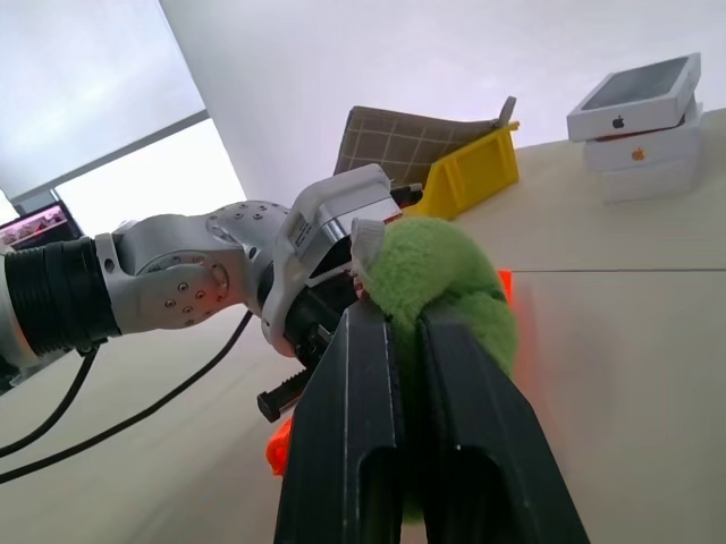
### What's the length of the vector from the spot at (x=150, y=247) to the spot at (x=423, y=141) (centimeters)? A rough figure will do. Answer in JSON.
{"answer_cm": 39}

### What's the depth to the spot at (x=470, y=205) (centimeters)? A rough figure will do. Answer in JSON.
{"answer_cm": 58}

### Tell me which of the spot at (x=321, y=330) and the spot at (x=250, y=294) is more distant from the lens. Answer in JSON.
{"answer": "spot at (x=250, y=294)"}

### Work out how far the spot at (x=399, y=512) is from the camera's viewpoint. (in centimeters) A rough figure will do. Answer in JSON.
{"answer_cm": 6}

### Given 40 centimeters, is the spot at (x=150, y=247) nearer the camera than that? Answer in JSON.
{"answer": true}

